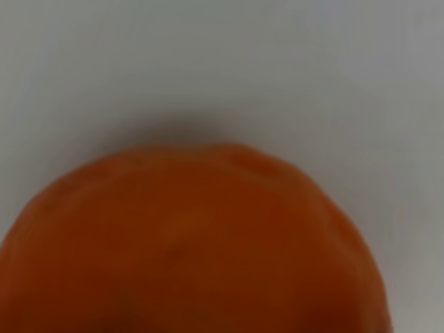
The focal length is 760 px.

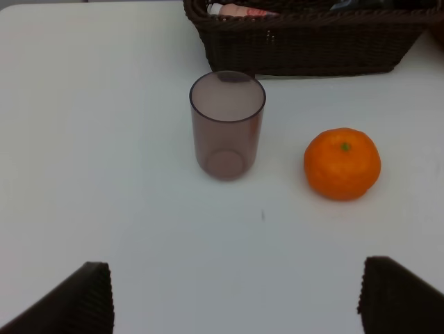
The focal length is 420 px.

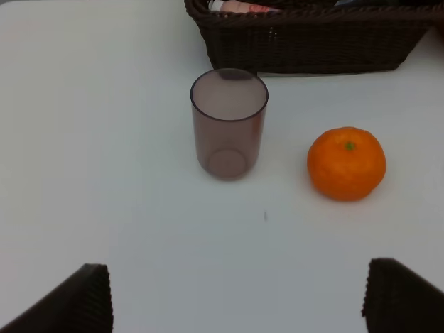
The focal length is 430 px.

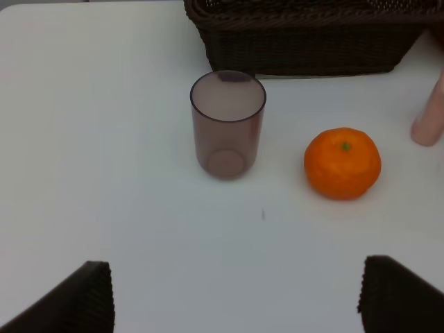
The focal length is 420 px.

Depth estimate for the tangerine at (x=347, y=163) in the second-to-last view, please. Measured from the camera, the tangerine at (x=347, y=163) in the second-to-last view is 40.1 cm away.
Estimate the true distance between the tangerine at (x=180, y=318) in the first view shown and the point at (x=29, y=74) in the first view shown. Measured point to point, the tangerine at (x=180, y=318) in the first view shown and the point at (x=29, y=74) in the first view shown are 7.2 cm apart.
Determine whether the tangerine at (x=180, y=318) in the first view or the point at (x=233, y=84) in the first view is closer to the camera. Of the tangerine at (x=180, y=318) in the first view and the point at (x=233, y=84) in the first view, the shallower in depth is the tangerine at (x=180, y=318) in the first view.
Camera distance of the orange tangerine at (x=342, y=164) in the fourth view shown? The orange tangerine at (x=342, y=164) in the fourth view shown lies at roughly 40.1 cm from the camera.
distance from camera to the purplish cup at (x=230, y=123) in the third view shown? The purplish cup at (x=230, y=123) in the third view shown is at a depth of 36.8 cm.
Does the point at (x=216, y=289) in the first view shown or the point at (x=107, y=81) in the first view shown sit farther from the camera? Comparing the point at (x=216, y=289) in the first view shown with the point at (x=107, y=81) in the first view shown, the object at greater depth is the point at (x=107, y=81) in the first view shown.
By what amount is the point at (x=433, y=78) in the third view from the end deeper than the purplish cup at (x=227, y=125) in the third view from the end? The distance from the camera to the point at (x=433, y=78) in the third view from the end exceeds that to the purplish cup at (x=227, y=125) in the third view from the end by 17.7 cm.
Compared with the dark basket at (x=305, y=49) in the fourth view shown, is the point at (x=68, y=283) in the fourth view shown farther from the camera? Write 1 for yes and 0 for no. 0
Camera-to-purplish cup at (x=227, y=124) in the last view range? Along the camera's viewing axis, the purplish cup at (x=227, y=124) in the last view is 36.7 cm out.
